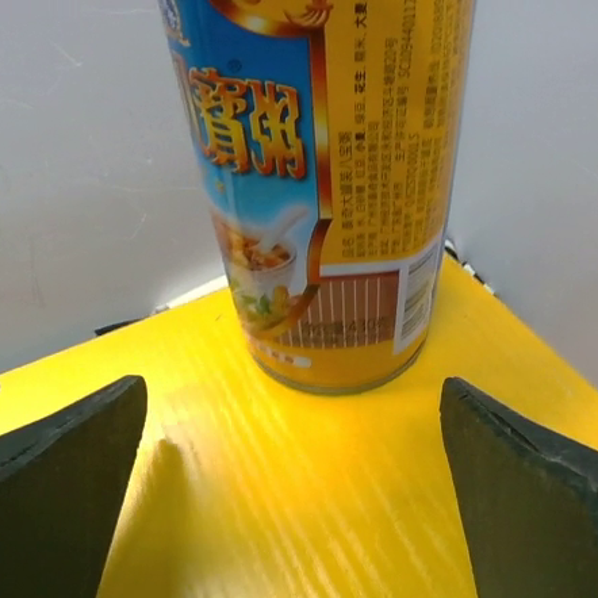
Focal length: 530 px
What side-to-side motion aligns the claw with the tall can?
=> right by 0.3in
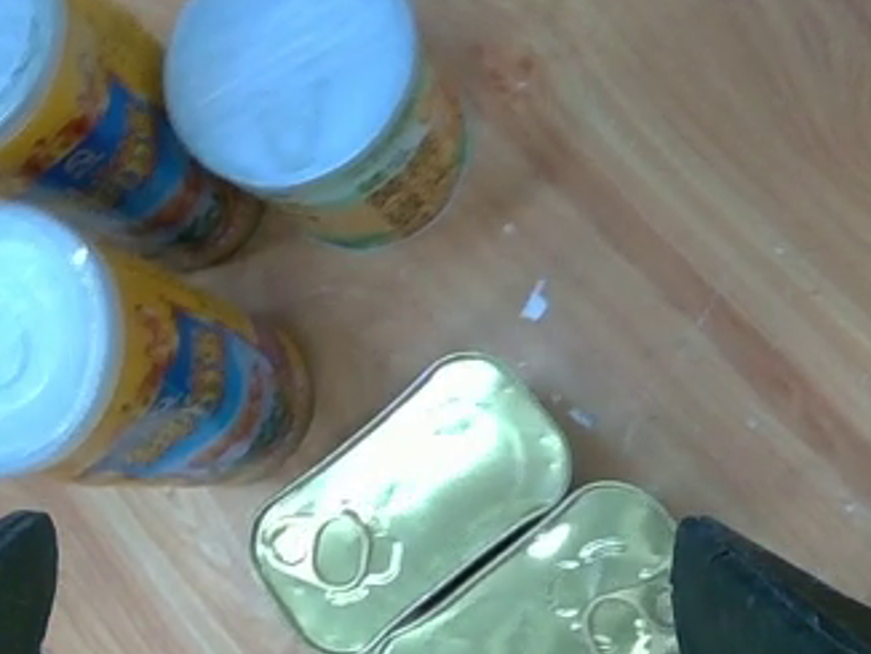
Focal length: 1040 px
What side-to-side motion aligns the claw with the white-lidded can at pixel column 308, row 94?
=> left by 0.8in
